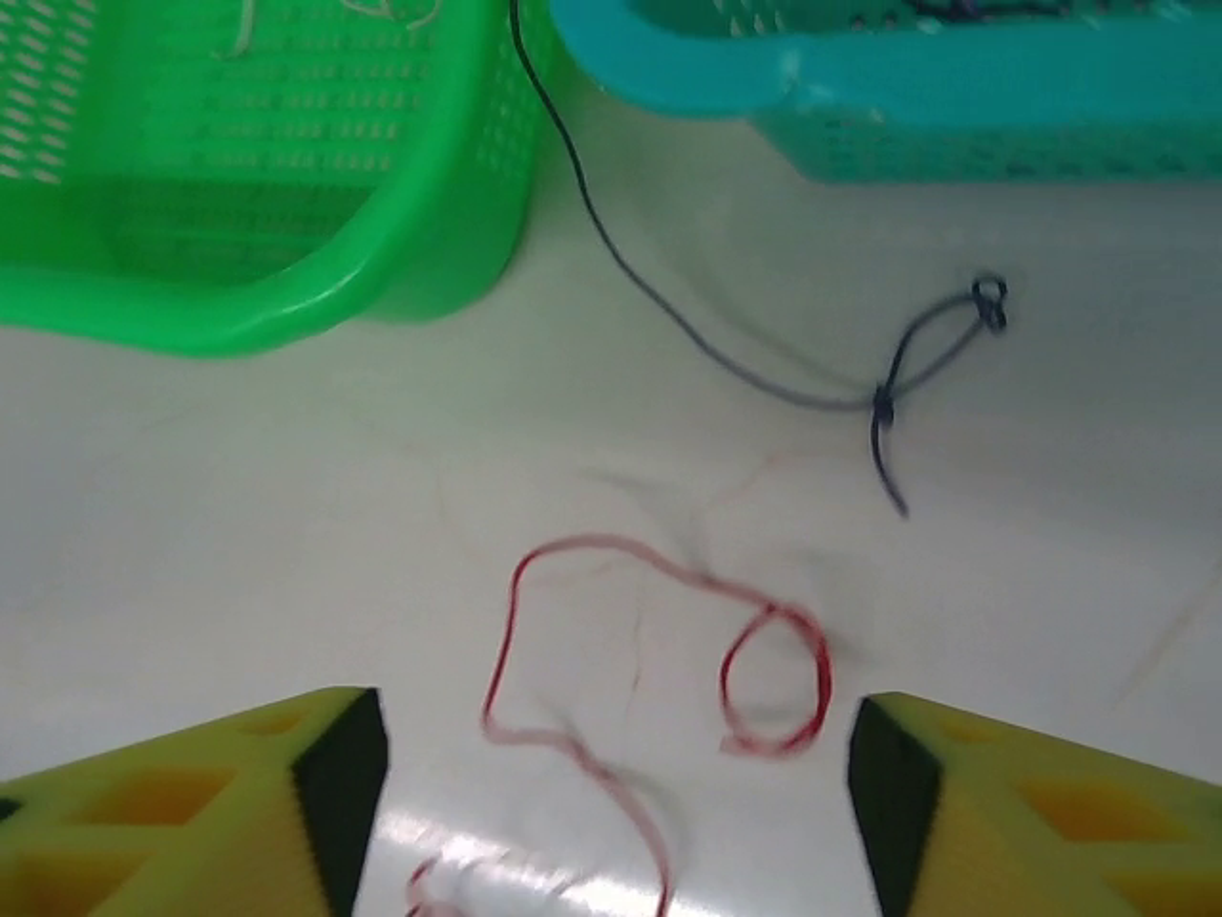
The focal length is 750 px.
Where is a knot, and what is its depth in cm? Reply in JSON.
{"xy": [990, 291], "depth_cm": 20.1}
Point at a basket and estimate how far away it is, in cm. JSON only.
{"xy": [210, 195], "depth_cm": 28.3}
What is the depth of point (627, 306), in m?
0.23
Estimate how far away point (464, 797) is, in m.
0.23
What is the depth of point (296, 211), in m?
0.27
